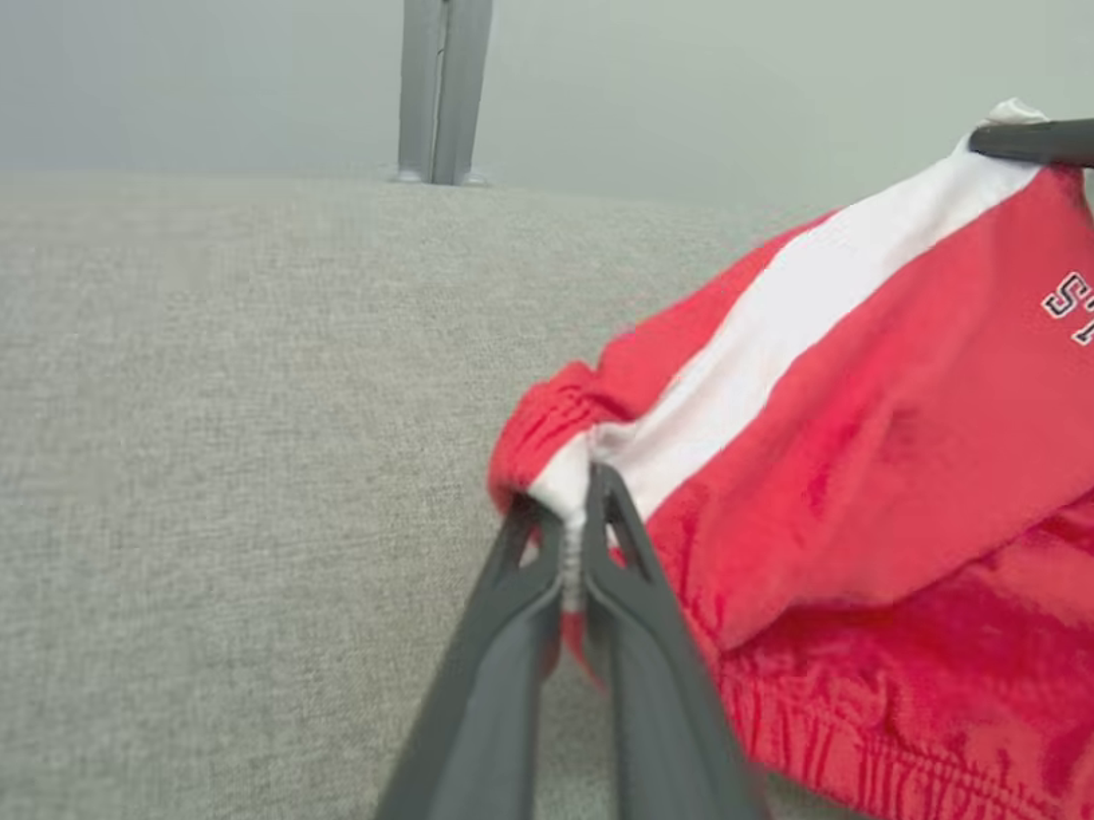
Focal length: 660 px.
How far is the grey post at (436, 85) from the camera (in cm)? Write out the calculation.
Real size ≈ 7.4 cm
Opposite edges: (402, 84), (482, 88)
Size in pixels = √((482 - 402)² + (88 - 84)²) = 80 px
Distance = focal length · real size / size in pixels = 660 · 7.4 / 80 = 61.0 cm
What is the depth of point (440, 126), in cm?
62.9
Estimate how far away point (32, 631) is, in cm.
13.8
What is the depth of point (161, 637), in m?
0.142
